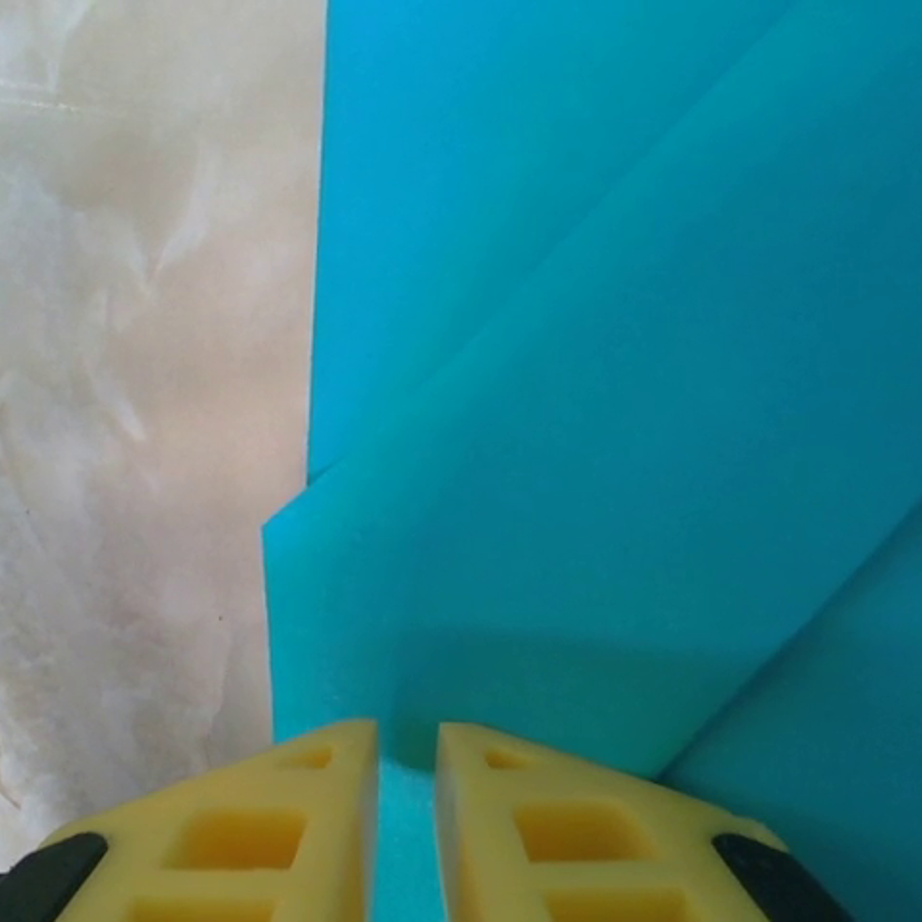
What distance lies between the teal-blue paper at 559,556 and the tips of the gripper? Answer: ~3.5 cm
